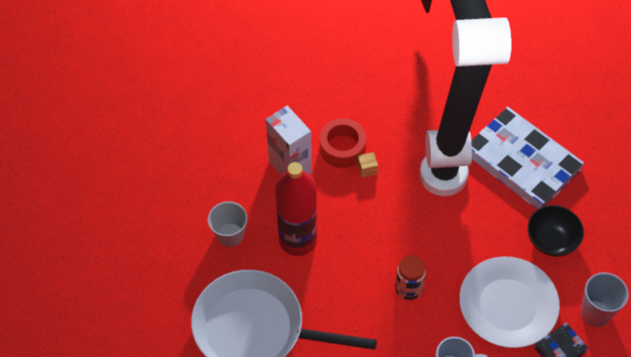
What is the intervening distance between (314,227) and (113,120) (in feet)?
2.02

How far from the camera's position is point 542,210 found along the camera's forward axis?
251.8 centimetres

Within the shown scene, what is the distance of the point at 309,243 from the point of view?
2474mm

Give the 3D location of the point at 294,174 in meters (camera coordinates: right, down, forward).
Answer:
(-0.044, -0.008, 2.256)

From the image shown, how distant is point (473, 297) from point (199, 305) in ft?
2.00

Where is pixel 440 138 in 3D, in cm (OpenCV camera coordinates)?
(27.7, -8.8, 241.6)

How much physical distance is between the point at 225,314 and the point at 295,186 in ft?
1.17

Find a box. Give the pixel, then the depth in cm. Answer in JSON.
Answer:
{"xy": [288, 141], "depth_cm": 245.2}

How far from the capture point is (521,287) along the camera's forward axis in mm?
2459

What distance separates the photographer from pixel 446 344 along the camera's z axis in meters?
2.31

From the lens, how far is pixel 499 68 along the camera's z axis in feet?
9.12

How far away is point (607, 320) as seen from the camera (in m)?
2.37

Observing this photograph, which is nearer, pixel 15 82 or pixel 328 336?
pixel 328 336

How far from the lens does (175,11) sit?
2882 millimetres

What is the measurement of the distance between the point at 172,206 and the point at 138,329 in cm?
31.8

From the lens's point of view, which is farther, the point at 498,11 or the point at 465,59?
the point at 498,11

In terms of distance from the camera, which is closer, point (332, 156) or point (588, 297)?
point (588, 297)

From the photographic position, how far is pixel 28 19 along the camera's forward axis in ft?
9.42
